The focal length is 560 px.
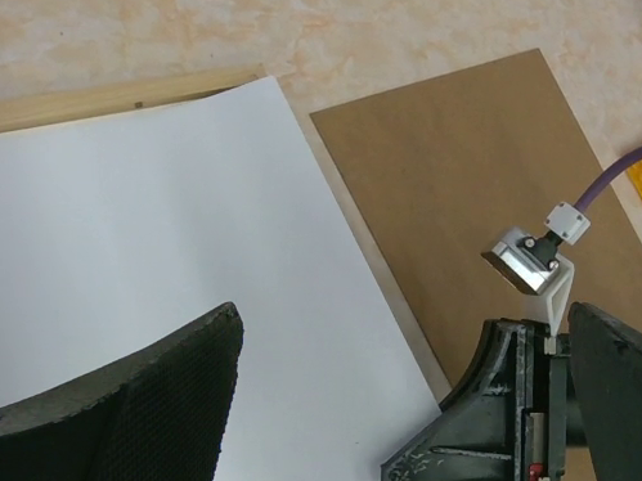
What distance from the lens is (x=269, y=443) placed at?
37.0cm

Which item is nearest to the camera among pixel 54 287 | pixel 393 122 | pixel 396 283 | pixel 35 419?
pixel 35 419

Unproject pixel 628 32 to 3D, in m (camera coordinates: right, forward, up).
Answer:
(0.403, 0.678, 0.275)

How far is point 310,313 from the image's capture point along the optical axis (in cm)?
40.5

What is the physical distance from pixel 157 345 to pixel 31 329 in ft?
0.874

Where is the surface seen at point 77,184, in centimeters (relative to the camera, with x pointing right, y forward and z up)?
(-14.9, 37.2, 3.5)

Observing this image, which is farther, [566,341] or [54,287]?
[54,287]

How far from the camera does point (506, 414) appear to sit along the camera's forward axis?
0.313 meters

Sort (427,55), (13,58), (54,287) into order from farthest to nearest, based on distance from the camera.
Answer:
(427,55) → (13,58) → (54,287)

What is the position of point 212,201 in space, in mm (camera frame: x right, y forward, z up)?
(-73, 403, 27)

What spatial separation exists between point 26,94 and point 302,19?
0.218 meters

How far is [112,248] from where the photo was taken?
14.57 inches

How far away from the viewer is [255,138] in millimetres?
426

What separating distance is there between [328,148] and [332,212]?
0.055 metres

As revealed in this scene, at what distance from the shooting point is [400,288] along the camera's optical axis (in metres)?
0.438

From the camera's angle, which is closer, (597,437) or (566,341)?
(597,437)

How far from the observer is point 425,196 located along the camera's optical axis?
1.550ft

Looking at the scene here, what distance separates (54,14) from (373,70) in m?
0.241

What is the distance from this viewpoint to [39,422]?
77 millimetres

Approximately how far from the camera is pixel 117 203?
0.379m

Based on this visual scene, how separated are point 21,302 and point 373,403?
23.2 centimetres

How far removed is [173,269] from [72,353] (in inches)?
2.95

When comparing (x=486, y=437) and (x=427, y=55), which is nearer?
(x=486, y=437)
